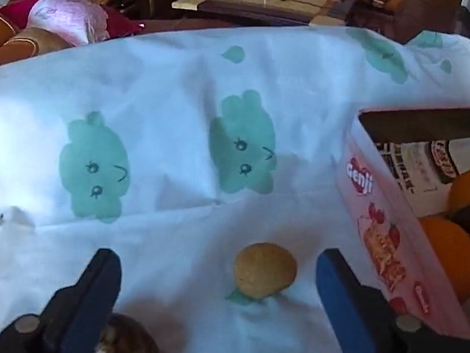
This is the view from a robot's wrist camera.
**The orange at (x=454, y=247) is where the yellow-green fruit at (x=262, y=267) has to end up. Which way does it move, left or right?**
right

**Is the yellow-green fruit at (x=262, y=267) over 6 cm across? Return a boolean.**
False

